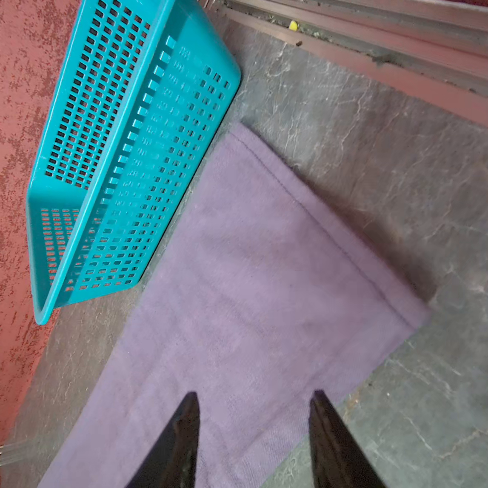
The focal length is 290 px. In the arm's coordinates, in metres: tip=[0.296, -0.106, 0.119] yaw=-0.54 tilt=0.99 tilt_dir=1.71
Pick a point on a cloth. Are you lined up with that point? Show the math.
Cloth: at (272, 311)
Where the gripper would land if it went straight down: (376, 374)
Error right in the image ≈ -0.076 m
Error up in the image ≈ 0.036 m
Image right, in the arm's axes = (cos(yaw), sin(yaw)) = (cos(-0.54), sin(-0.54)) = (0.858, -0.514)
Image up, in the arm's axes = (-sin(yaw), cos(yaw)) = (0.514, 0.858)
Move = error right × image right + error up × image up = -0.076 × (0.858, -0.514) + 0.036 × (0.514, 0.858) = (-0.047, 0.070) m
New position = tip + move = (0.296, -0.106) + (-0.047, 0.070) = (0.249, -0.036) m
Distance to move = √((-0.047)² + 0.070²) = 0.084 m
Lined up (within 0.02 m)? 0.084 ≥ 0.02, so no
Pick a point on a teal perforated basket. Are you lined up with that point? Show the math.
Teal perforated basket: at (148, 82)
Where the gripper would land if it went straight down: (376, 374)
Error right in the image ≈ -0.115 m
Error up in the image ≈ 0.196 m
Image right, in the arm's axes = (cos(yaw), sin(yaw)) = (cos(-0.54), sin(-0.54)) = (0.858, -0.514)
Image up, in the arm's axes = (-sin(yaw), cos(yaw)) = (0.514, 0.858)
Move = error right × image right + error up × image up = -0.115 × (0.858, -0.514) + 0.196 × (0.514, 0.858) = (0.002, 0.227) m
New position = tip + move = (0.296, -0.106) + (0.002, 0.227) = (0.298, 0.121) m
Distance to move = √(0.002² + 0.227²) = 0.227 m
Lined up (within 0.02 m)? 0.227 ≥ 0.02, so no
